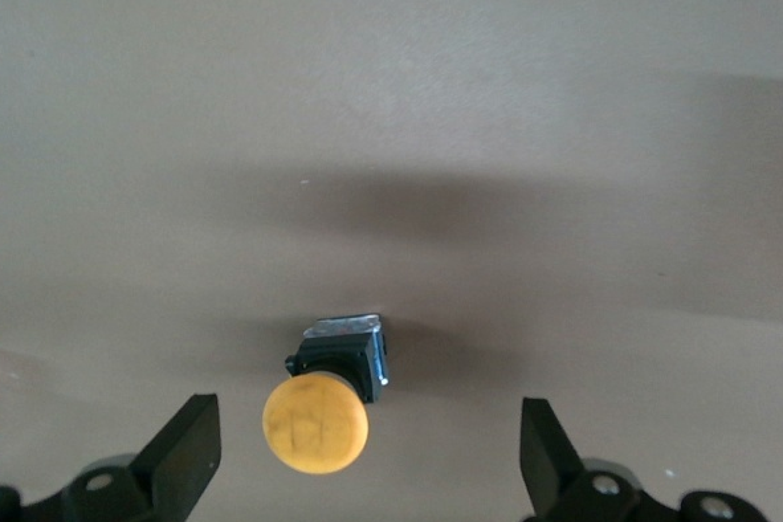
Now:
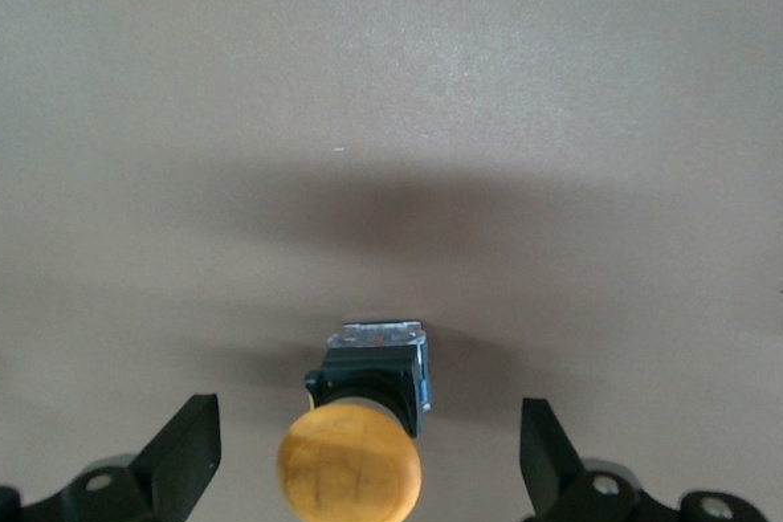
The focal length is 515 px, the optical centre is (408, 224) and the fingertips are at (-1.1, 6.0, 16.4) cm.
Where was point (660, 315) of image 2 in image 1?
[568, 298]
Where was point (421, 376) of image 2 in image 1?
[377, 356]
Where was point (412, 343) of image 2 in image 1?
[369, 331]
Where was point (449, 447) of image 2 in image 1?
[408, 414]
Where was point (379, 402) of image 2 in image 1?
[338, 374]
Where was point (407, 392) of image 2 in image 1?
[362, 368]
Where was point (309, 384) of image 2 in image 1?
[288, 366]
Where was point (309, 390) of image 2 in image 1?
[288, 369]
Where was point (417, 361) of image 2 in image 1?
[373, 344]
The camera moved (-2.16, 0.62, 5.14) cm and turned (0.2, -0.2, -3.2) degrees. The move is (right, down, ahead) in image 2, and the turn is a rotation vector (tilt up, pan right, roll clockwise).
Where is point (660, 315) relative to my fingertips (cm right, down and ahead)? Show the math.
Same point in image 1: (568, 298)
Lens distortion: small
With the camera's turn undone = (568, 298) rotated by (-0.2, 0.2, 3.2) degrees = (566, 309)
Disparity in x = 566 − 660 = -94 px
Pixels from centre = 566 − 408 = 158 px
Depth = (focal length × move right − pixels from centre × move ahead) ÷ disparity = (515 × (-2.16) − 158 × 5.14) ÷ (-94) = (-1112.4 − 812.12) ÷ (-94) = -1924.52 ÷ (-94) = 20.5 cm
Right of the camera ≈ 10.1 cm
Down from the camera ≈ 3.7 cm
From the fingertips = (right, down, depth) − fingertips = (10.1, 3.7, 20.5) − (-1.1, 6.0, 16.4) = (11.2, -2.3, 4.1) cm
Between the fingers? no
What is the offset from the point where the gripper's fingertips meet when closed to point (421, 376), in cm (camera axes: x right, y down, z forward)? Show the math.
Same point in image 1: (377, 356)
Lens distortion: small
With the camera's turn undone = (377, 356) rotated by (-0.2, 0.2, 3.2) degrees = (371, 356)
Disparity in x = 371 − 421 = -50 px
Pixels from centre = 371 − 408 = -37 px
Depth = (focal length × move right − pixels from centre × move ahead) ÷ disparity = (515 × (-2.16) − (-37) × 5.14) ÷ (-50) = (-1112.4 − (-190.18)) ÷ (-50) = -922.22 ÷ (-50) = 18.4 cm
Right of the camera = (x − centre x) × depth ÷ focal length = (421 − 408) × 18.4 ÷ 515 = 0.5 cm
Down from the camera = (y − centre y) × depth ÷ focal length = (376 − 224) × 18.4 ÷ 515 = 5.4 cm
From the fingertips = (right, down, depth) − fingertips = (0.5, 5.4, 18.4) − (-1.1, 6.0, 16.4) = (1.6, -0.6, 2.0) cm
Between the fingers? no
